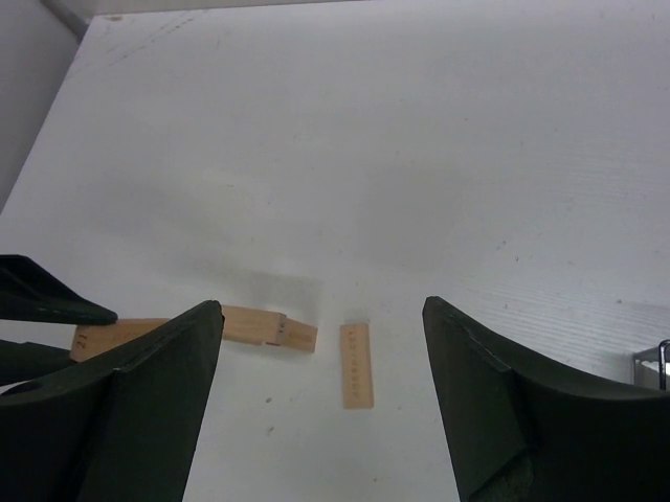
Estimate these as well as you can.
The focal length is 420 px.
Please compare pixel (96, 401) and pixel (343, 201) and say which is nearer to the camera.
Pixel (96, 401).
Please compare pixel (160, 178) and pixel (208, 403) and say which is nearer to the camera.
Pixel (208, 403).
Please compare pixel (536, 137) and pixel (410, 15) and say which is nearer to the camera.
Pixel (536, 137).
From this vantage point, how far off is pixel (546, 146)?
38.9 cm.
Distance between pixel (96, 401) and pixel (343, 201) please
38.4 cm.
